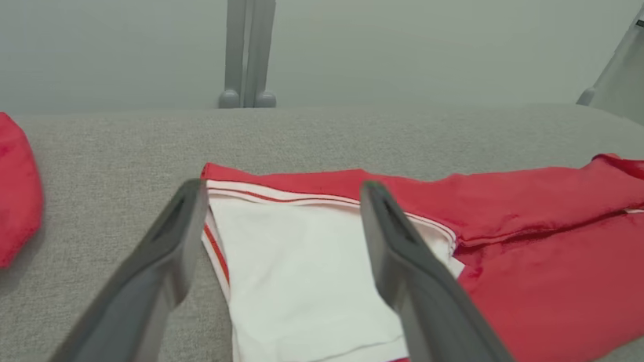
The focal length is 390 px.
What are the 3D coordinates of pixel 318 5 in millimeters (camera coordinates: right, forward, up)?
(-6, 671, 310)

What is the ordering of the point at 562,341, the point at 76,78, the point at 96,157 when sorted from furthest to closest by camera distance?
1. the point at 76,78
2. the point at 96,157
3. the point at 562,341

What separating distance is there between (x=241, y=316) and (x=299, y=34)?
0.606 m

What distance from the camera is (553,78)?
3.435 ft

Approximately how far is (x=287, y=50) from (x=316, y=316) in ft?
1.958

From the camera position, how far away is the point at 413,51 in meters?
0.817

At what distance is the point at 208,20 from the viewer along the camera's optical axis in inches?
24.57

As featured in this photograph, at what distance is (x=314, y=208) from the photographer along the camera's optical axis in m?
0.247

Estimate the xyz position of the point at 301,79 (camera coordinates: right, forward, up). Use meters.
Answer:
(-0.040, 0.753, 0.200)

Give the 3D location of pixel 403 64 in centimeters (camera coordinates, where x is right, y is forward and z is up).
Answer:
(17.0, 82.9, 24.6)

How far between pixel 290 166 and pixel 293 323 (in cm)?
16.1

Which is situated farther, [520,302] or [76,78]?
[76,78]

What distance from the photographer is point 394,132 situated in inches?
16.51

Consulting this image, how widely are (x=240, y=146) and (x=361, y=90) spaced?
1.760 feet

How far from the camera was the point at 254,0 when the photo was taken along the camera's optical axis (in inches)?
24.66

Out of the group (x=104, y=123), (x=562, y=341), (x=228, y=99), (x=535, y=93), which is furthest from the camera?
(x=535, y=93)

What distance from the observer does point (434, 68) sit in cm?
87.0

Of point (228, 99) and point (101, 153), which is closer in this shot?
point (101, 153)

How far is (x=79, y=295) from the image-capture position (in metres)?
0.196

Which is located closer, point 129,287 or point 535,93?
point 129,287

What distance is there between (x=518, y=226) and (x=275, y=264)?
17.8 cm

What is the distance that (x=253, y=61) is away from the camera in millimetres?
693

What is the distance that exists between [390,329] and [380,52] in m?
0.676
